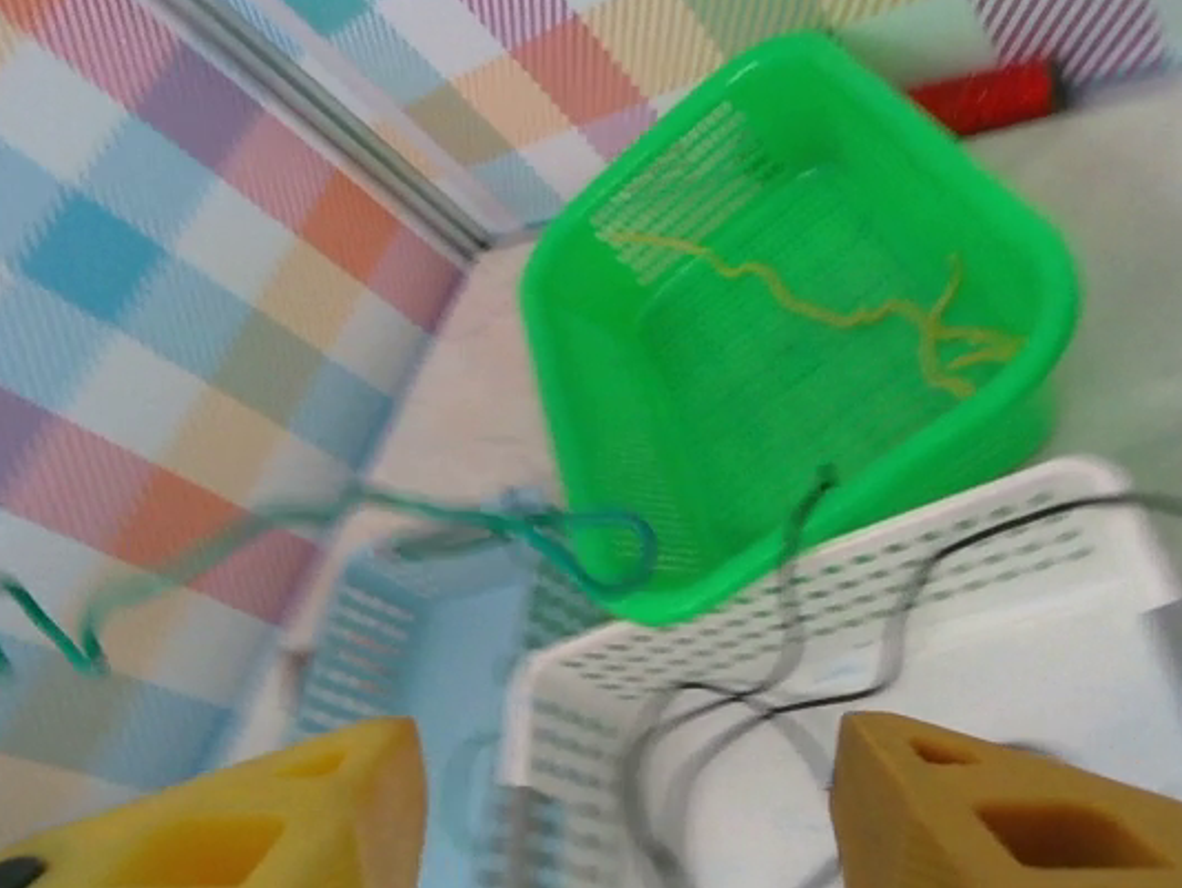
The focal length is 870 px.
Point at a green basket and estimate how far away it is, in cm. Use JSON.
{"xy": [795, 198], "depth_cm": 63.1}
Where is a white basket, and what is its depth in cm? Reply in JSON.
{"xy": [1087, 570], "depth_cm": 36.4}
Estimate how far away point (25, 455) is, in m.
0.72
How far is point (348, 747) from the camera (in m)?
0.08
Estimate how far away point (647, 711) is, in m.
0.48
